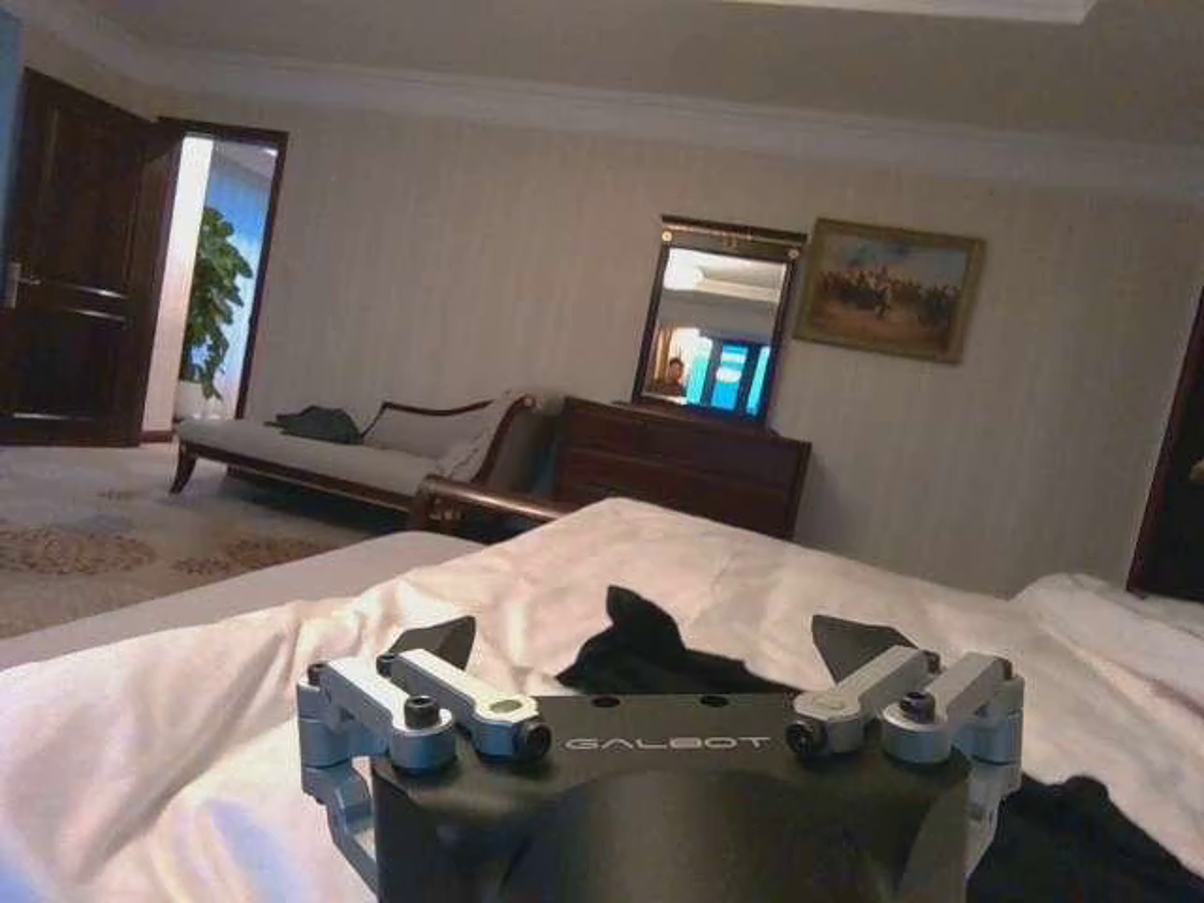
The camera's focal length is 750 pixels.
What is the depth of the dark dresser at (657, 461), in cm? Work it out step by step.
Physical size ≈ 111.8 cm
Edges: (559, 445), (803, 485)
Size in pixels = √((803 − 559)² + (485 − 445)²) = 247 px
Depth = focal length × physical size / size in pixels = 750 × 111.8 / 247 = 339.5 cm
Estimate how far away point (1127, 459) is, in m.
3.40
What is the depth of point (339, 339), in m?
4.26
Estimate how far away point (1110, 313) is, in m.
3.40
